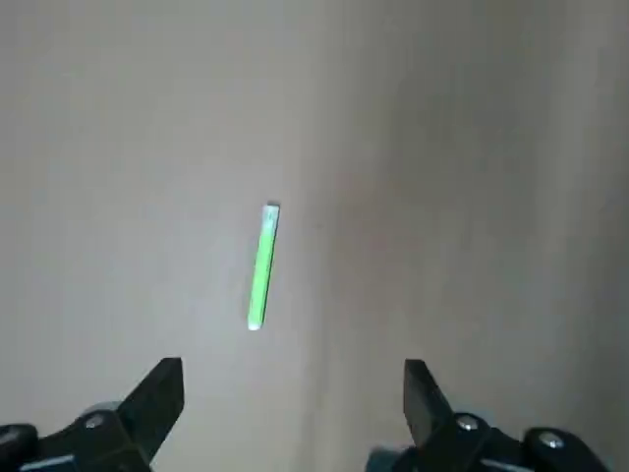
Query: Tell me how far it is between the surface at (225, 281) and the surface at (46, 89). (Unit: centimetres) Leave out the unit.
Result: 25.8
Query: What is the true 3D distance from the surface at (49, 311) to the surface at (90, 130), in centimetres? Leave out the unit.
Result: 19.8
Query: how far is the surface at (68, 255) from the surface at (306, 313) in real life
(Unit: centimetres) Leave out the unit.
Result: 25.7
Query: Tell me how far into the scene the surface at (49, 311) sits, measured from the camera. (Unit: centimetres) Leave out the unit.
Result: 40.5
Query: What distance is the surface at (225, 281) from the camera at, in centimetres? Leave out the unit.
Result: 40.2
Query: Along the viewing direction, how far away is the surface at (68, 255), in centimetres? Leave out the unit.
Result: 39.7
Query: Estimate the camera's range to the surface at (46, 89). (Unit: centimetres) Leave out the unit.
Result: 37.3
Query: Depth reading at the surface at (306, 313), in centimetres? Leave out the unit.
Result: 40.8
